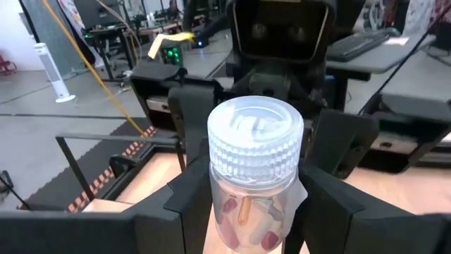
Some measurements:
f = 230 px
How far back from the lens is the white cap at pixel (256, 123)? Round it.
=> 0.08 m.
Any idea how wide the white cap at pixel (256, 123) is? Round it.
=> 0.03 m.
